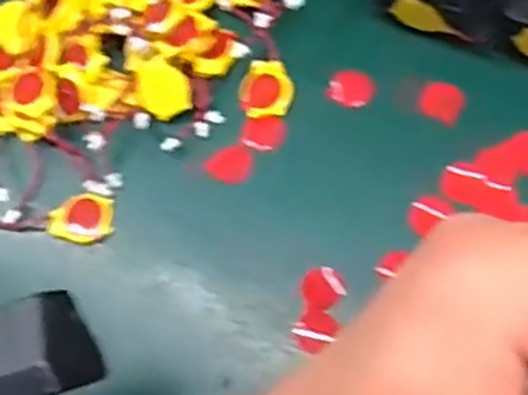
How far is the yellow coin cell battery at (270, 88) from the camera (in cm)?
33.5
